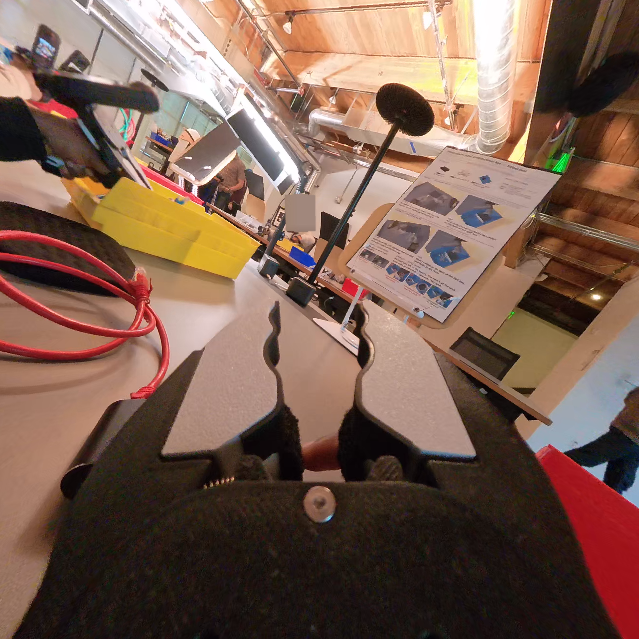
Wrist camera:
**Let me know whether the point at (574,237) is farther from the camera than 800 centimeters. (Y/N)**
N

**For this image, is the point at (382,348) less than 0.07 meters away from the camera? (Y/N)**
N

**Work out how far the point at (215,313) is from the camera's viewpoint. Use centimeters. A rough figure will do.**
40 centimeters

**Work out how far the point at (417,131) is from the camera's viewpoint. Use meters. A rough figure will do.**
1.78 meters

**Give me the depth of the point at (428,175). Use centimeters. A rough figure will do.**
72 centimeters

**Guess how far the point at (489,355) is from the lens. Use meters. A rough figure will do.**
2.25 meters

